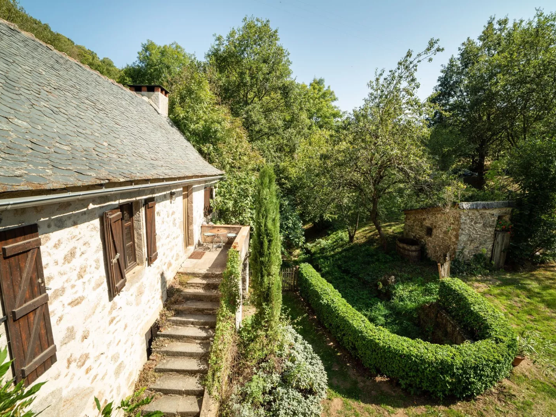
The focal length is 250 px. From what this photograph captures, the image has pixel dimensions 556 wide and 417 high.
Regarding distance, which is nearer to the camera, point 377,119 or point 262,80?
point 377,119

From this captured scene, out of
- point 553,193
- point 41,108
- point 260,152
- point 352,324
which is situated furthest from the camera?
point 260,152

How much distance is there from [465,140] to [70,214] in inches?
991

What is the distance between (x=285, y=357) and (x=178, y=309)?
3.12m

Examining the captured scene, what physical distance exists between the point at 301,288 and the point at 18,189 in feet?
34.9

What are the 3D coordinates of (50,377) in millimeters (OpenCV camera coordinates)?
(-2940, 2184, 3205)

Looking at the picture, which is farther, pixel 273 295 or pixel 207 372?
pixel 273 295

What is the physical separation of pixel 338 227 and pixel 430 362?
37.2 ft

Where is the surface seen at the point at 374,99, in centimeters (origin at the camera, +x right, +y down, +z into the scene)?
(434, -493, 1153)

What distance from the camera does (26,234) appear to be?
2.80 m

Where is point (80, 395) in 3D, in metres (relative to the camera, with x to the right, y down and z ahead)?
(-2.97, 2.80, 3.73)

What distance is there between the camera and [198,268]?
7660 mm

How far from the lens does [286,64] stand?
2207cm

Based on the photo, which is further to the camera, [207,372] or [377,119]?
[377,119]

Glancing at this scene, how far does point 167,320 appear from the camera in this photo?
622 cm

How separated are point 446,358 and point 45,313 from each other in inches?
315

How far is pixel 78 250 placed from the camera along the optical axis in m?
3.65

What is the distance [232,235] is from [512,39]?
24003mm

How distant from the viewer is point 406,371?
21.6ft

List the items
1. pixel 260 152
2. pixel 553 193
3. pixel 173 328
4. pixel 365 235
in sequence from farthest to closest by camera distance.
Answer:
pixel 260 152, pixel 365 235, pixel 553 193, pixel 173 328

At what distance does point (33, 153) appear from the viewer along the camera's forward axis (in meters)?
2.99

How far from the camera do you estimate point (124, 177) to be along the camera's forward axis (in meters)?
4.00

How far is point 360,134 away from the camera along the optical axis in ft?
37.9
